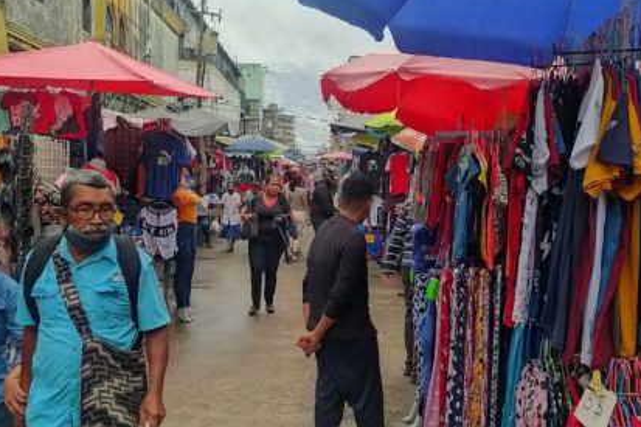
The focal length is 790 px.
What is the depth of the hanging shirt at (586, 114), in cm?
281.4
